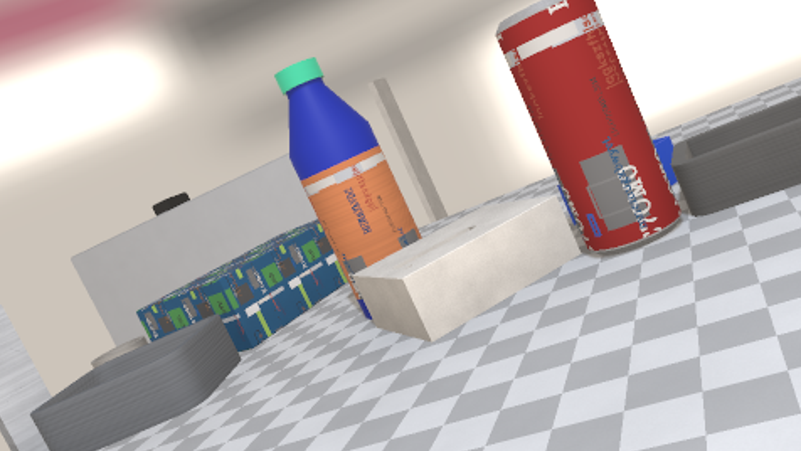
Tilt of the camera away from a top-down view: 84°
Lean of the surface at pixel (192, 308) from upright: 0°
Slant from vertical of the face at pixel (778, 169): 0°
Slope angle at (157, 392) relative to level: 90°
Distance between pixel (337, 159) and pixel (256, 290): 18 cm
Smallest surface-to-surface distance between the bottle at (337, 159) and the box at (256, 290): 11 cm
